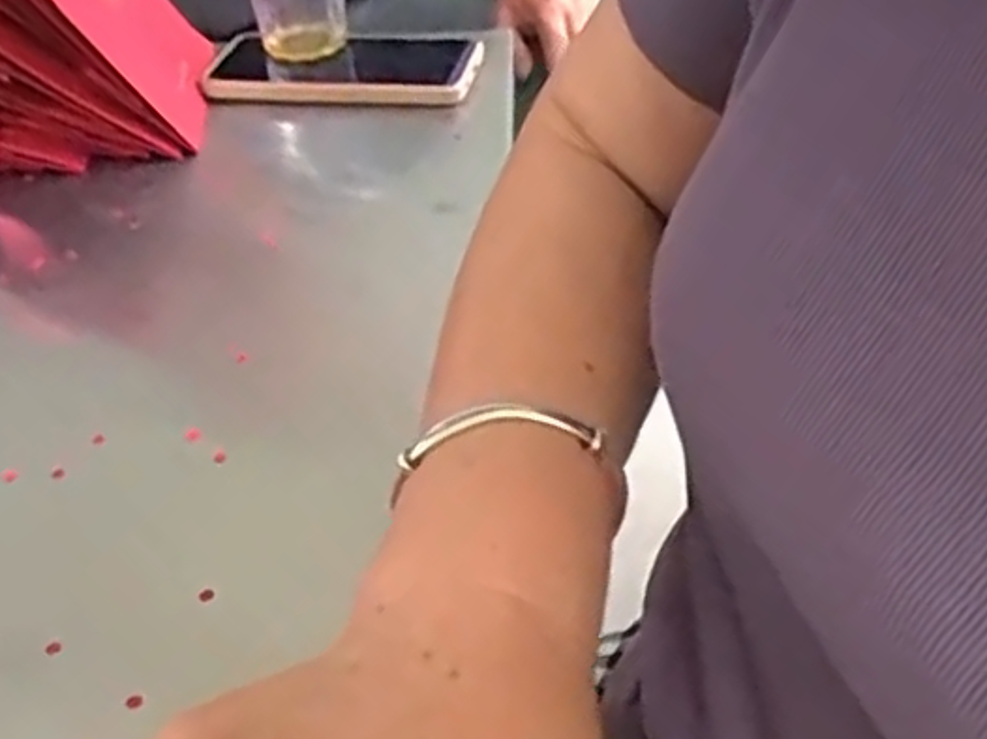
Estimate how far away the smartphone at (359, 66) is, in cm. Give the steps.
Edge pixels: (207, 69), (477, 72)
True span parallel to the image plane ≈ 17.0 cm
Span in pixels = √((477 − 207)² + (72 − 69)²) = 270 px
Focal length ≈ 1070 px
Distance from the camera = focal length × true span ÷ span in pixels = 1070 × 17.0 ÷ 270 = 67.4 cm
